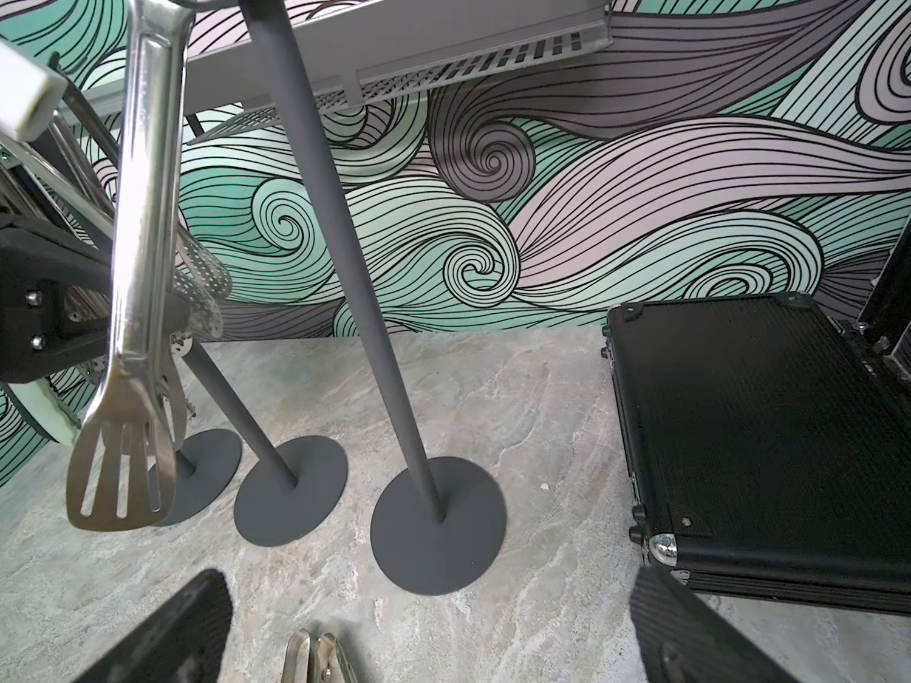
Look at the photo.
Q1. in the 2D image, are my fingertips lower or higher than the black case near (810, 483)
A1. lower

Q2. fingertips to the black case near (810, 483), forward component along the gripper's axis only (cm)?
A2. 18.3 centimeters

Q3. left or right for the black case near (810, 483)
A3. right

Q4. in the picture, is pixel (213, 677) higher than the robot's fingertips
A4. no

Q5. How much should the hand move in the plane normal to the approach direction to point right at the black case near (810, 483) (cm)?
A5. right: 29.9 centimeters and down: 13.6 centimeters

